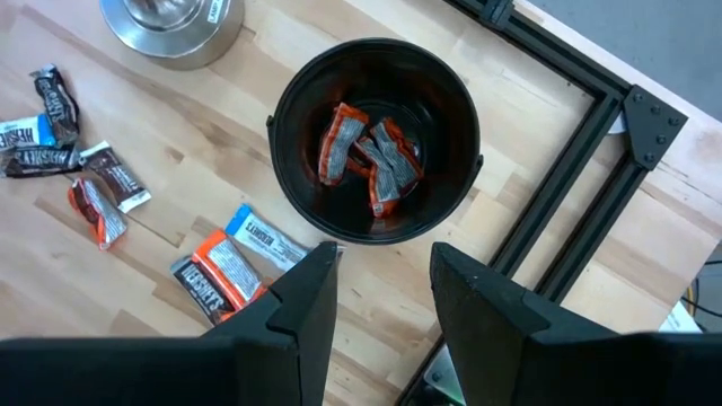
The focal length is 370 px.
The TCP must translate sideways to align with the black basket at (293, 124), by 2.6 inches to the left.
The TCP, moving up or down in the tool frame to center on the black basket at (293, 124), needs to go 0.4 inches up.
